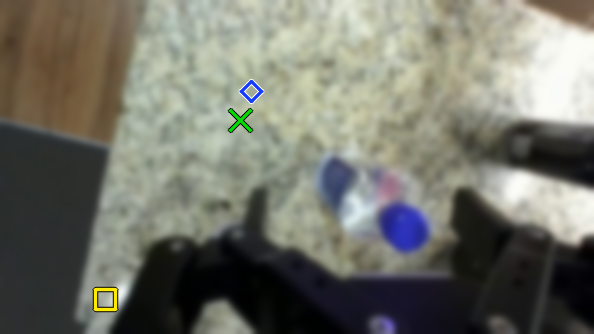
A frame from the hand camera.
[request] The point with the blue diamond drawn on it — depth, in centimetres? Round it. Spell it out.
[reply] thirty-seven centimetres
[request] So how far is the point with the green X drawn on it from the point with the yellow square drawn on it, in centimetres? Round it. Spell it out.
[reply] twenty-six centimetres
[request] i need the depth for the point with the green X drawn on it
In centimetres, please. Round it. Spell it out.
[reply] thirty-seven centimetres
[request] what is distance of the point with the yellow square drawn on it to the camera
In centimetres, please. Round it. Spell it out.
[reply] thirty-nine centimetres
